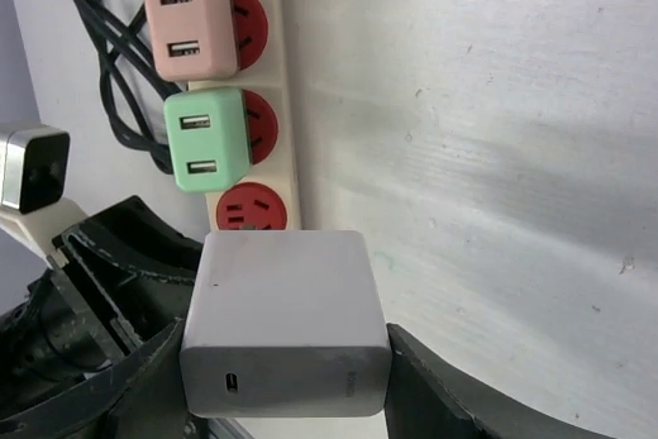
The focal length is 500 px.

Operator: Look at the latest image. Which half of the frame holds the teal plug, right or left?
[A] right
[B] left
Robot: [B]
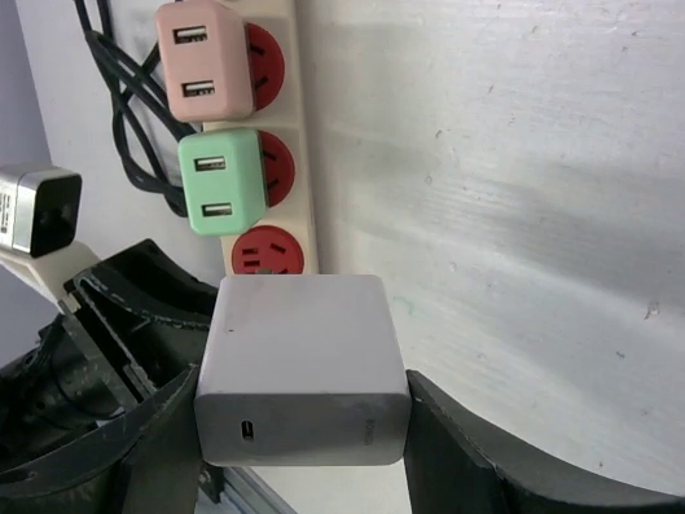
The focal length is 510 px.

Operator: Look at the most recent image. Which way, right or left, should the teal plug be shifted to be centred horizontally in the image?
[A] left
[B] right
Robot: [B]
